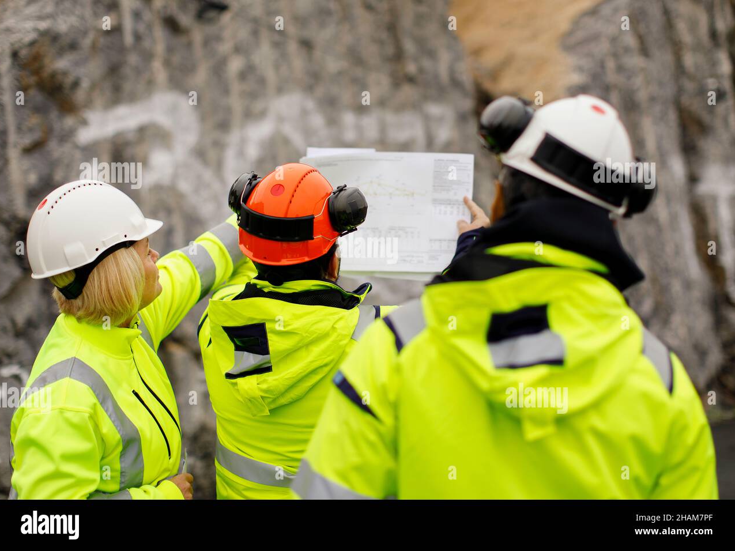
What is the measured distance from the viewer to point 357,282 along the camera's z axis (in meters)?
4.45

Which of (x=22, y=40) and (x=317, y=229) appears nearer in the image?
(x=317, y=229)

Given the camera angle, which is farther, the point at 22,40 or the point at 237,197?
the point at 22,40

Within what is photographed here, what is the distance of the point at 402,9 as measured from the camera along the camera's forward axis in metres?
5.12

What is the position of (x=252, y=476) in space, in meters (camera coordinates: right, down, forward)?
(-0.35, 0.62, 1.92)

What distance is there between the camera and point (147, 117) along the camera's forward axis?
12.0ft

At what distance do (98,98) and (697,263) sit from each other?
17.8 ft

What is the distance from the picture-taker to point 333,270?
1.92m

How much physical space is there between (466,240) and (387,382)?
920mm

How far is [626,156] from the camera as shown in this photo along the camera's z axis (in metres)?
1.19

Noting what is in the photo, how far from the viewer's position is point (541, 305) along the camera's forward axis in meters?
1.08

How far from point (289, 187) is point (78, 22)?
229 cm

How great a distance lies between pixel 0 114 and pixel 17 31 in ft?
1.49

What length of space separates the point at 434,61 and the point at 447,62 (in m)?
0.13

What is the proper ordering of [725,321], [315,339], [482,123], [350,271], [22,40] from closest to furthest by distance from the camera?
[482,123], [315,339], [350,271], [22,40], [725,321]

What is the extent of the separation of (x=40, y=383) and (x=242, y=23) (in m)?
3.26

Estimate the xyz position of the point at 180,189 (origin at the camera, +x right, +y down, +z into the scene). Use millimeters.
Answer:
(-1127, -518, 3746)

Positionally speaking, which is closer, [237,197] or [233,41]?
[237,197]

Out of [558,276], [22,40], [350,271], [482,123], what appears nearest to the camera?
[558,276]

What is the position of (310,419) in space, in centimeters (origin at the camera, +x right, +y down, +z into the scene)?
(-17, 43, 184)

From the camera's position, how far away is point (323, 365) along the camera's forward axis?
1754 millimetres
